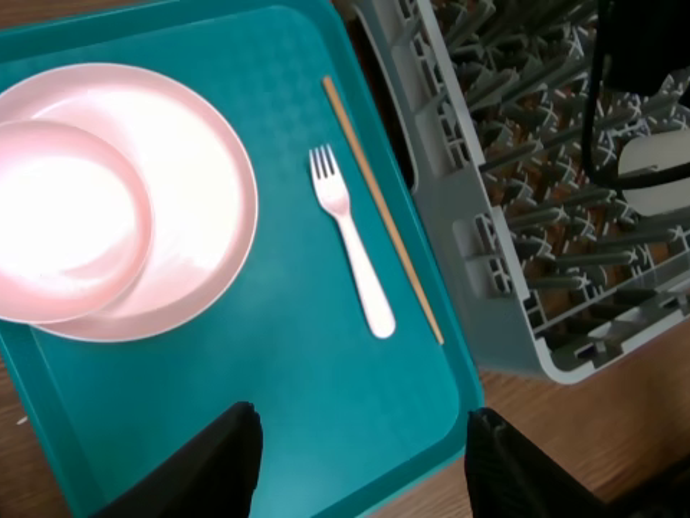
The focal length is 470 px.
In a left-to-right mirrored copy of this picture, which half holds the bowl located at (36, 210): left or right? right
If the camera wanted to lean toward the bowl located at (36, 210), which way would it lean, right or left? left
